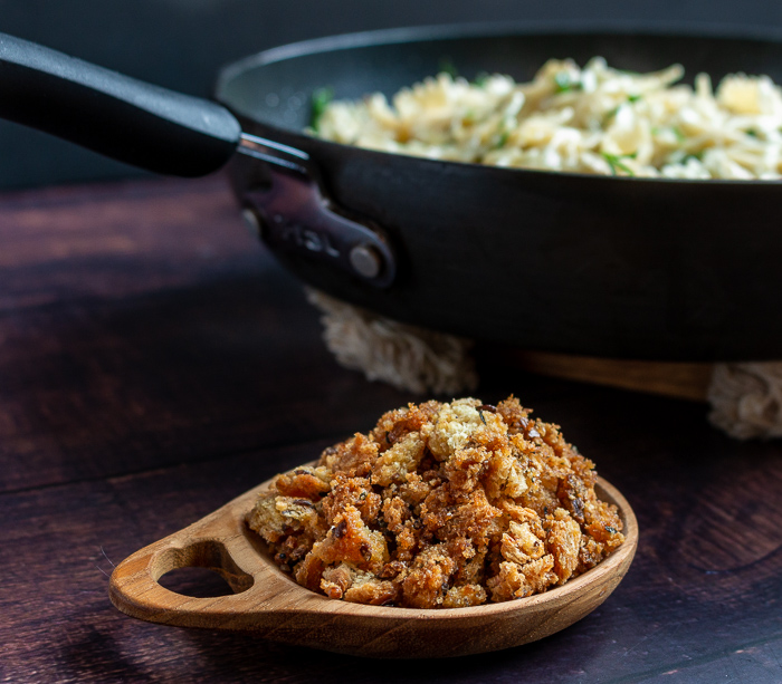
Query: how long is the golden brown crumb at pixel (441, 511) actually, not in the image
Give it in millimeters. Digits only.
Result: 112
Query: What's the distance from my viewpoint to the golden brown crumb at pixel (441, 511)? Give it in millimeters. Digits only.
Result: 422
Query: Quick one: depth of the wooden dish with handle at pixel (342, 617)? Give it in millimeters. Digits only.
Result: 400
